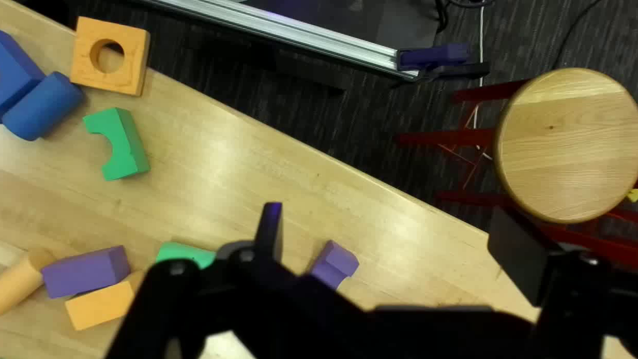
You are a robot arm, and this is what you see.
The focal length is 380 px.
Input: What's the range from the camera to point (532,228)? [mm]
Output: About 135 mm
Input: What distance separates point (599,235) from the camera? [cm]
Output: About 147.6 cm
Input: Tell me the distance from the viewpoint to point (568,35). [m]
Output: About 1.524 m
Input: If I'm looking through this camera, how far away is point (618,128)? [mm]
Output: About 815 mm
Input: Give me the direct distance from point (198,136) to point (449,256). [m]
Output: About 0.351 m
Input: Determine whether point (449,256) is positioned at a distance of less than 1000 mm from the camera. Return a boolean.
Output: True
